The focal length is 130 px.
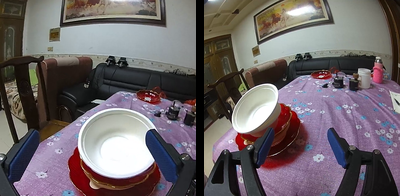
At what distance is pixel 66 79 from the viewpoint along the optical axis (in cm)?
155.8

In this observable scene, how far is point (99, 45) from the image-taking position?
1958 millimetres

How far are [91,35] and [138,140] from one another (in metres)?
2.074

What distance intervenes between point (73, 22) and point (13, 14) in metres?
1.775

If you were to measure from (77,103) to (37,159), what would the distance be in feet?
3.765

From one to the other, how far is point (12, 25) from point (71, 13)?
5.354ft

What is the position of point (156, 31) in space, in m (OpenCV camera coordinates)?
(0.872, -0.958, 1.519)

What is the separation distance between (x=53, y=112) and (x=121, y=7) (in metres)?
1.860

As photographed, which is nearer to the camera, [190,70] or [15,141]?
[15,141]

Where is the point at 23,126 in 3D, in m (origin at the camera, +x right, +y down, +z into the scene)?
(-1.090, 0.435, 1.595)

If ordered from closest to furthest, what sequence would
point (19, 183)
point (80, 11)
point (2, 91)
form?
point (19, 183)
point (2, 91)
point (80, 11)

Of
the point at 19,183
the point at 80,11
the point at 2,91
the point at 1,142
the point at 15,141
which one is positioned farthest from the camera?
the point at 80,11

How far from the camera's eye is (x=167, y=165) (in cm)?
6.9

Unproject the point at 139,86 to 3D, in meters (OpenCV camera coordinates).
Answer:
(0.540, -0.143, 1.589)

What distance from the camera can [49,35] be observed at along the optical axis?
7.611ft

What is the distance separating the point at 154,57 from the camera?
165.4cm

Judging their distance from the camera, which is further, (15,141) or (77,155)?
(15,141)

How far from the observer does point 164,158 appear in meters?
0.073

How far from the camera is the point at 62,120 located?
5.145ft

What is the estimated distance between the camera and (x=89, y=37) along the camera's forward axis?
1982 mm

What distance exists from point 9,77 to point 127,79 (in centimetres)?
276.5

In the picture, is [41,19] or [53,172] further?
[41,19]

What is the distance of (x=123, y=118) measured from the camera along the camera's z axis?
0.271m
